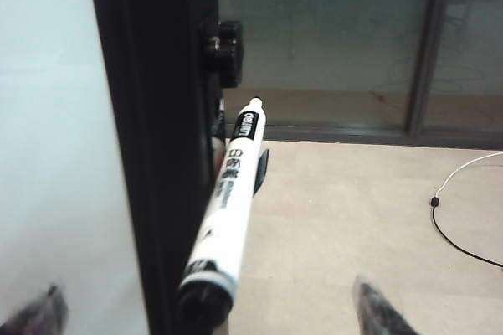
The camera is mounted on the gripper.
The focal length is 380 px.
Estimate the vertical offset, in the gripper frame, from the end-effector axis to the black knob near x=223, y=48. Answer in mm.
up by 44 mm
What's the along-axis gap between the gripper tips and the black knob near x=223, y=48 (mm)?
56 mm
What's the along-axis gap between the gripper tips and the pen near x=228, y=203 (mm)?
35 mm
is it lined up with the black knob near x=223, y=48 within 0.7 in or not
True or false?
false
